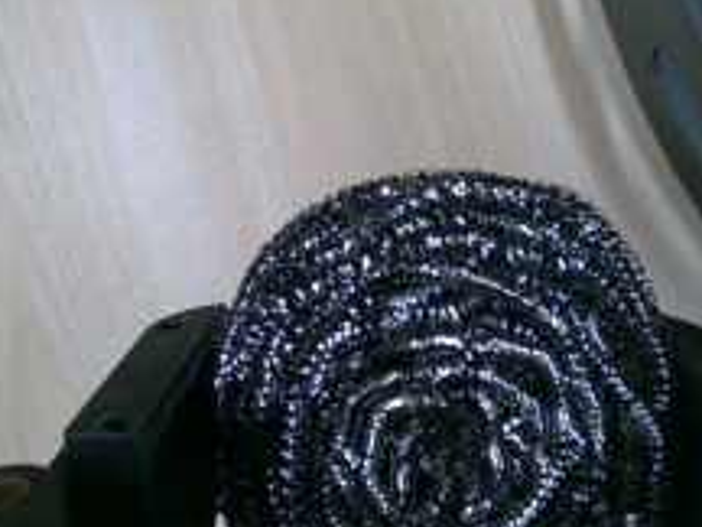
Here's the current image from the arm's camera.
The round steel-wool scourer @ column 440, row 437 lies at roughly 7.7cm from the camera.
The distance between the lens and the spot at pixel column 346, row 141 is 17.9cm.
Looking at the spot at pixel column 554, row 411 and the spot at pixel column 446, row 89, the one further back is the spot at pixel column 446, row 89.
